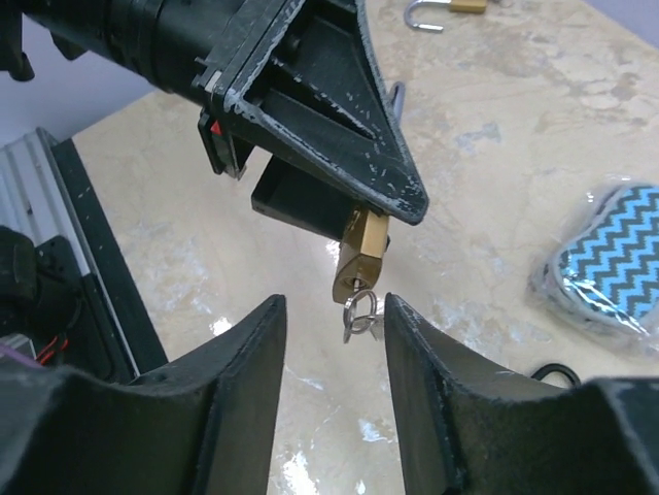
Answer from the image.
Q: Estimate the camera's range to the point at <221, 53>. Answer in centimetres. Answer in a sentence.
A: Along the camera's viewing axis, the point at <221, 53> is 14.3 centimetres out.
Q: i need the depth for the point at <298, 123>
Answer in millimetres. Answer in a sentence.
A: The distance between the lens and the point at <298, 123> is 149 millimetres.
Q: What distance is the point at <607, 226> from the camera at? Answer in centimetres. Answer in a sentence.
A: In this image, the depth of the point at <607, 226> is roughly 36.9 centimetres.
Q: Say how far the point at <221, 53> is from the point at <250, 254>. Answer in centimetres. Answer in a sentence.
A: distance from the point at <221, 53> to the point at <250, 254> is roughly 33.4 centimetres
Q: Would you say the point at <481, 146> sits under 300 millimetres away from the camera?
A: No
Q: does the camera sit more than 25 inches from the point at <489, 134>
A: No
